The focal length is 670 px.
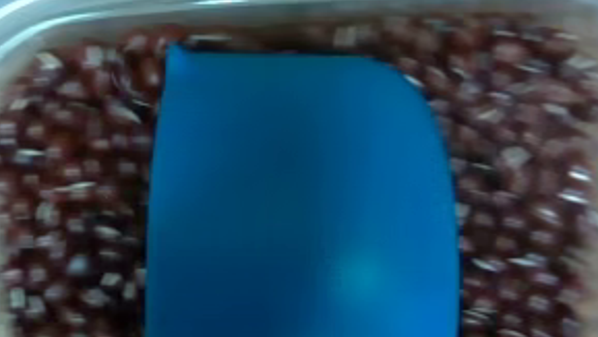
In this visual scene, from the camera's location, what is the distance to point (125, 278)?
0.515 ft

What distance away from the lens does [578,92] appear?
193mm

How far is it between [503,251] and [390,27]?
0.216 feet

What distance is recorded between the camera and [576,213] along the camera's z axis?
192 mm

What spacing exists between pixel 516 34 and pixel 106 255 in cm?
12.1

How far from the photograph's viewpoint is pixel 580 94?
0.634ft

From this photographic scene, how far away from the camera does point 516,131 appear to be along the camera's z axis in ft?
0.618

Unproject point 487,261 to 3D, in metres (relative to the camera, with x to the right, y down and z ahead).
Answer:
(0.048, 0.025, 0.188)

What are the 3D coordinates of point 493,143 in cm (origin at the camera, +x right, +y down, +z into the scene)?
(4.9, -0.6, 18.7)

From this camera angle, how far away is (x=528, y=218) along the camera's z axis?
0.189 metres

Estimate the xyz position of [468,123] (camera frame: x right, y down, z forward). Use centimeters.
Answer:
(4.2, -1.2, 18.7)

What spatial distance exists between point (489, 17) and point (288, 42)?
0.054m

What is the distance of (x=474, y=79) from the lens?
18.7 centimetres

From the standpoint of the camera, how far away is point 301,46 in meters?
0.187

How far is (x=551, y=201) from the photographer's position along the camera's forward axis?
7.49 inches
